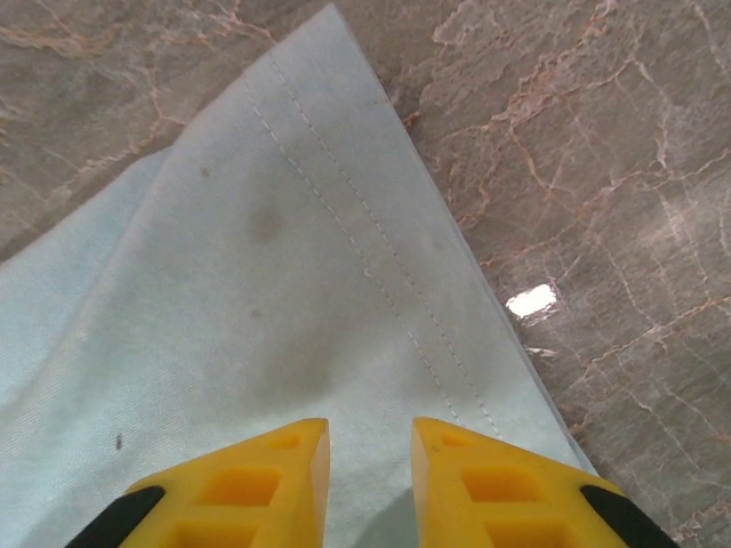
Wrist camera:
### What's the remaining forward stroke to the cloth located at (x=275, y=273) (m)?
Roughly 0.024m ahead of the tips.

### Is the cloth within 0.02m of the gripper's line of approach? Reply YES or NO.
NO

